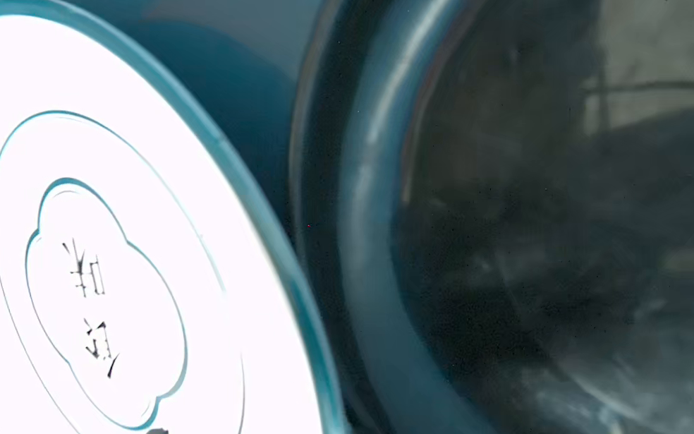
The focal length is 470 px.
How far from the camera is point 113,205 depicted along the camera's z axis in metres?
0.123

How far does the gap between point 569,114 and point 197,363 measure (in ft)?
0.334

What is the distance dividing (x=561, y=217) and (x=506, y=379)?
36 mm

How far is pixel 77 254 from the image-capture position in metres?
0.138

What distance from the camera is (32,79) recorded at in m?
0.115

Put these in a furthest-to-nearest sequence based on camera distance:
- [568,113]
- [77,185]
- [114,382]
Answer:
[114,382]
[77,185]
[568,113]

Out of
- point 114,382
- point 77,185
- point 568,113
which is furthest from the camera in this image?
point 114,382

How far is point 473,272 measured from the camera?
0.108m

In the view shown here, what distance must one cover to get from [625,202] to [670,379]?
3.2 centimetres

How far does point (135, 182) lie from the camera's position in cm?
11.4

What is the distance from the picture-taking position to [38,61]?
109 mm

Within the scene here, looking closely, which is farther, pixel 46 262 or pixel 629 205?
pixel 46 262

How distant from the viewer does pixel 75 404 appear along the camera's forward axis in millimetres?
162

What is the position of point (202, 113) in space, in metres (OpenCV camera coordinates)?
(-0.029, -0.019, 0.091)

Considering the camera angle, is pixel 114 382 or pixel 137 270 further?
pixel 114 382

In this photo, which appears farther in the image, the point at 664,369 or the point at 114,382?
the point at 114,382

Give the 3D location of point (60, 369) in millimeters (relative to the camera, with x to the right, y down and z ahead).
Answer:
(-104, 52, 161)

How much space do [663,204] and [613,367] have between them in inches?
1.23

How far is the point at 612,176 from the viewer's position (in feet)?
0.311

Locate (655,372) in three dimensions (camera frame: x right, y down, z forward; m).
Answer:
(0.056, 0.026, 0.103)

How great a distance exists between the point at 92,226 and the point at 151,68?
0.062m

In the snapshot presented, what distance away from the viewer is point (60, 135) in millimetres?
122

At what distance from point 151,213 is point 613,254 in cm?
9.9
